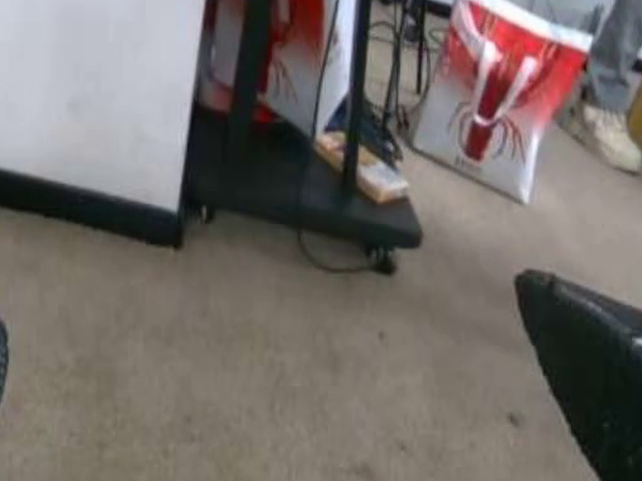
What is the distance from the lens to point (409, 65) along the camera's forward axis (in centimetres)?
213.5

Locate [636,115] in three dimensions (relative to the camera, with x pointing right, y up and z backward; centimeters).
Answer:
(101.0, 30.1, -221.5)

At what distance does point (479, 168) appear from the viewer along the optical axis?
5.069 feet

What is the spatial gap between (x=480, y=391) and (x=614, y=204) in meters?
0.976

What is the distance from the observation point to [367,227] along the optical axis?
1.059 metres

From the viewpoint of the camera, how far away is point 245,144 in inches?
40.98

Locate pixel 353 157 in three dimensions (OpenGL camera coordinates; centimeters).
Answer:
(5.4, 10.4, -108.1)

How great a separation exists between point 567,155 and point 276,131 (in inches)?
42.72

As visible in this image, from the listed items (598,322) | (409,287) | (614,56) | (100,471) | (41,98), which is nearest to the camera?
(598,322)

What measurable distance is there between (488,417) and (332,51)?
1.608 feet

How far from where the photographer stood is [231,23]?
3.500 ft

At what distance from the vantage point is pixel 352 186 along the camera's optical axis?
43.69 inches

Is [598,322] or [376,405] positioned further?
[376,405]

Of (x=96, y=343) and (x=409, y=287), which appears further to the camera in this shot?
(x=409, y=287)

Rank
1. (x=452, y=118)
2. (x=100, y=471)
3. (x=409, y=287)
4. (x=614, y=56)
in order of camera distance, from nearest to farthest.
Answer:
(x=100, y=471) → (x=409, y=287) → (x=452, y=118) → (x=614, y=56)

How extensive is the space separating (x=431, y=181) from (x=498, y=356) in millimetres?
518

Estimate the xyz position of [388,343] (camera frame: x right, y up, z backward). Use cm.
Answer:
(9.9, -12.0, -95.9)

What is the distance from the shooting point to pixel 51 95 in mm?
847

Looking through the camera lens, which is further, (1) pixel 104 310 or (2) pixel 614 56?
(2) pixel 614 56

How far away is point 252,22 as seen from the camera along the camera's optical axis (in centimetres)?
96.1

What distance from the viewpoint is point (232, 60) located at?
1.112 m

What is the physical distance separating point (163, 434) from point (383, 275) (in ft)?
1.698

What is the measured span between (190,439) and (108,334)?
17.0cm
